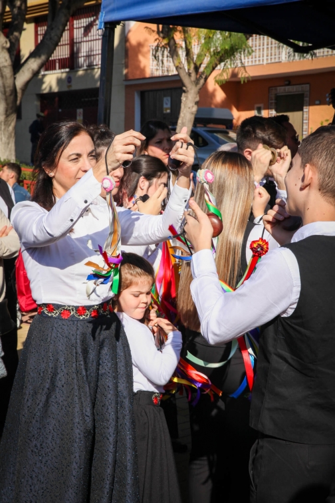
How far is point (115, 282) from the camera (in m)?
2.068
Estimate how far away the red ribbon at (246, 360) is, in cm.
246.7
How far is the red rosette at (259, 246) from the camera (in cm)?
218.0
